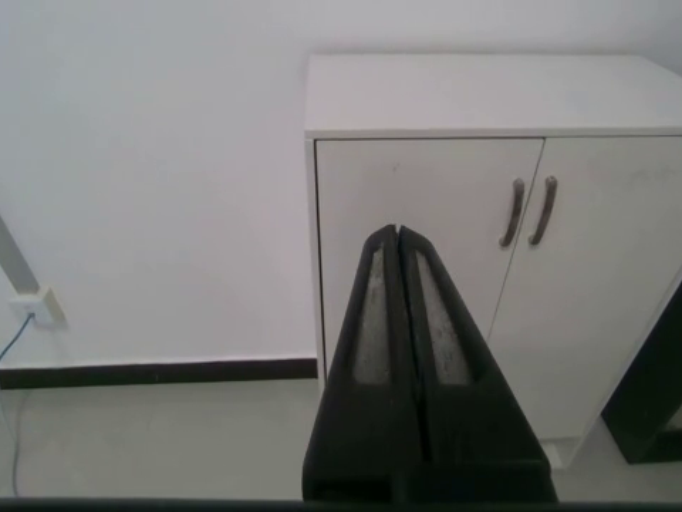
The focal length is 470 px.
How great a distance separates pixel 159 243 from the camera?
941 mm

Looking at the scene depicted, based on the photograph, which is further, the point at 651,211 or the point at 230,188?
the point at 230,188

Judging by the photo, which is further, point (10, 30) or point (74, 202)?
point (74, 202)

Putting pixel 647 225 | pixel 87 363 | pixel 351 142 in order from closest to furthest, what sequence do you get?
pixel 351 142 < pixel 647 225 < pixel 87 363

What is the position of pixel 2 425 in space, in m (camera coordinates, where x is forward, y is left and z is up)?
(1.124, 0.807, -0.405)

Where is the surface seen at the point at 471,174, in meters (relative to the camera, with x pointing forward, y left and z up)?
(0.537, -0.152, 0.095)

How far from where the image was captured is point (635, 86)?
61.8 cm

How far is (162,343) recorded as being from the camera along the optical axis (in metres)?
1.13

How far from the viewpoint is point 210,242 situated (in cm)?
94.5

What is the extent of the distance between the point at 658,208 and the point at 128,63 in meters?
0.79

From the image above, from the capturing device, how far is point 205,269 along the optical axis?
991 mm

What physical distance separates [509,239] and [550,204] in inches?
2.65

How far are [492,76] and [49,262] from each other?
902mm

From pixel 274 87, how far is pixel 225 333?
611 millimetres

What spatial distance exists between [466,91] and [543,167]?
0.14m

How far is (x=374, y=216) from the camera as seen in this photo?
562mm

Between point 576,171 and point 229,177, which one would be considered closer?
point 576,171

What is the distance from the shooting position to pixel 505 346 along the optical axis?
75.9 cm

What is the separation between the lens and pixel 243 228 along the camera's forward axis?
3.047 ft

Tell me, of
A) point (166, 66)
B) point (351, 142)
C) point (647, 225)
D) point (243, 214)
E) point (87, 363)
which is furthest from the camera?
point (87, 363)

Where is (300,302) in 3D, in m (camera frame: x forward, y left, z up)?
(1.070, 0.092, -0.106)

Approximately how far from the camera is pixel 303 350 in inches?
46.46

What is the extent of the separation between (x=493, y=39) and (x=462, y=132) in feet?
1.06
